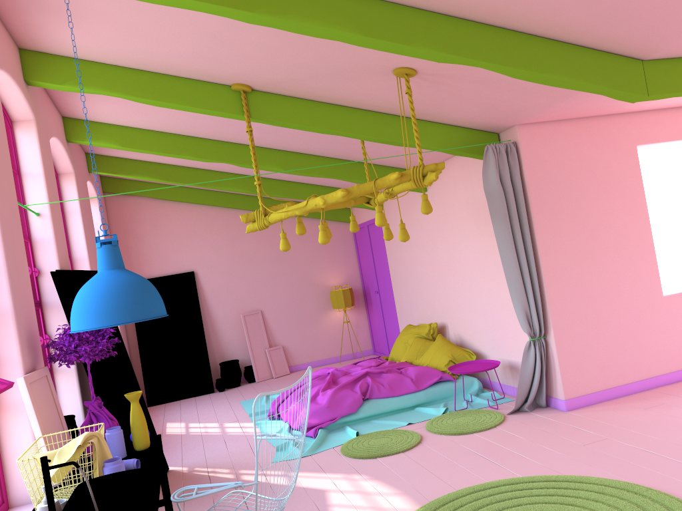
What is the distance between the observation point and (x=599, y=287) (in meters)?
6.12

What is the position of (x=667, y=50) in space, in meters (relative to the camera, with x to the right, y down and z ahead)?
(2.31, -1.50, 4.19)

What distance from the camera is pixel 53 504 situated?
258 centimetres

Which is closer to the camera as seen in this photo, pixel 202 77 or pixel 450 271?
pixel 202 77

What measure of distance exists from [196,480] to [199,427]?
230 cm

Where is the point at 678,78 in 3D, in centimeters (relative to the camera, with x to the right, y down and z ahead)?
(252, -137, 441)

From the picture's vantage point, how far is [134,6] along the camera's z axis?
4.17 metres

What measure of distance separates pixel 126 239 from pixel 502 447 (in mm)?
7826

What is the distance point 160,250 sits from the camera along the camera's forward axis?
10759 millimetres

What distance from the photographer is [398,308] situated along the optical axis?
10008mm

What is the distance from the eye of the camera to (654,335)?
627 centimetres

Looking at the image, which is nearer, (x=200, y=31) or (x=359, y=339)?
(x=200, y=31)

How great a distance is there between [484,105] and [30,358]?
4.29 meters

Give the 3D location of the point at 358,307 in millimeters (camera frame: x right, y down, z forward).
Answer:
(350, 888, 11703)

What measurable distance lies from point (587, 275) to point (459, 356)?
199 cm

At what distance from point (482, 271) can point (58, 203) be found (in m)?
4.71

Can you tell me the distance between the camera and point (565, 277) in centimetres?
601

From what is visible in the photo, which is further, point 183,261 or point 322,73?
point 183,261

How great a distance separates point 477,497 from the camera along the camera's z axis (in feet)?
13.6

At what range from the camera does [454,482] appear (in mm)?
4602

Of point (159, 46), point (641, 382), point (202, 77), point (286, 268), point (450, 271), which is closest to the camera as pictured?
point (159, 46)

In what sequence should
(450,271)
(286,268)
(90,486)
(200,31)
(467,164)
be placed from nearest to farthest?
(90,486) < (200,31) < (467,164) < (450,271) < (286,268)

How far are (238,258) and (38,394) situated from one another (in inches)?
297
